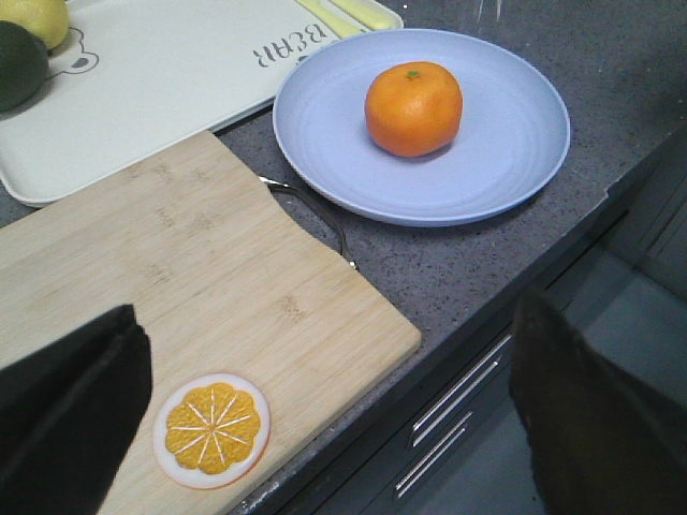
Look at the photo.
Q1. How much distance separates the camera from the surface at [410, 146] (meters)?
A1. Roughly 0.384 m.

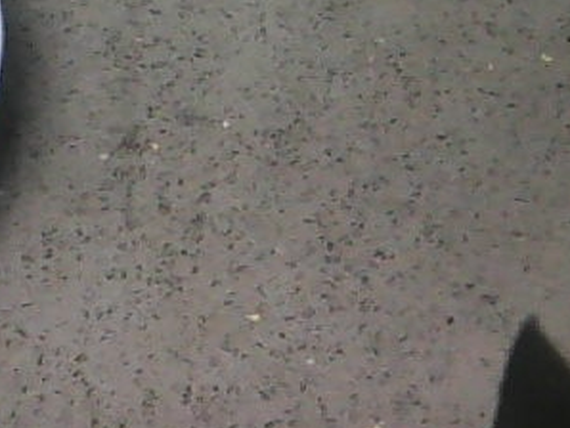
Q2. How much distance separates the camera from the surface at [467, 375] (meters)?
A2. Roughly 0.277 m.

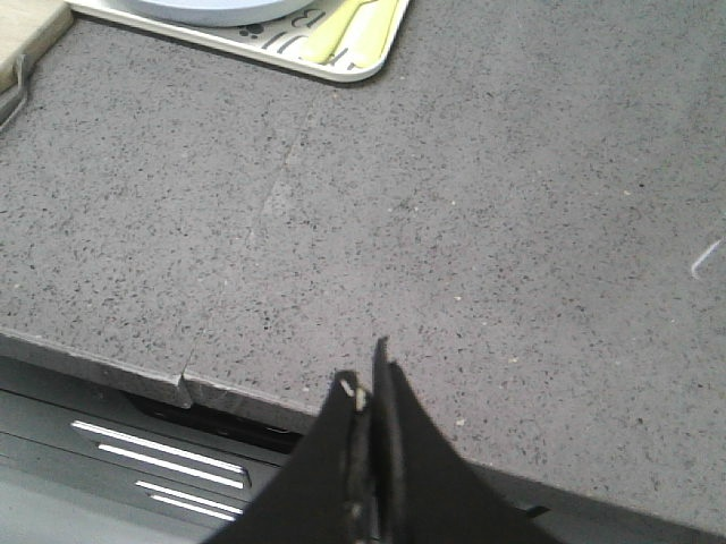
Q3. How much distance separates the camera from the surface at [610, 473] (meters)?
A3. Roughly 0.275 m.

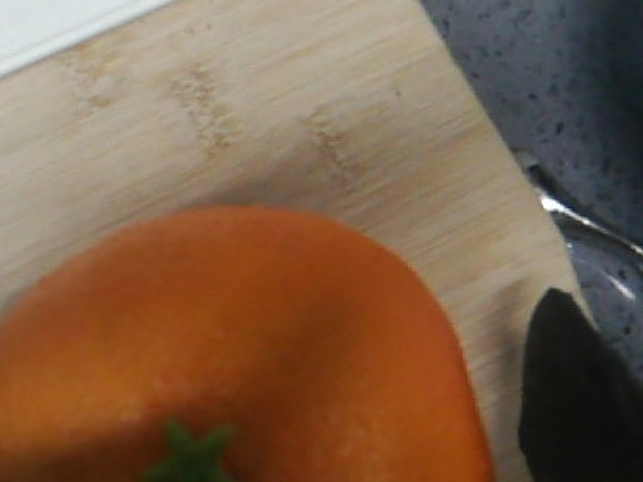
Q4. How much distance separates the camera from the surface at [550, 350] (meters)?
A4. Roughly 0.101 m.

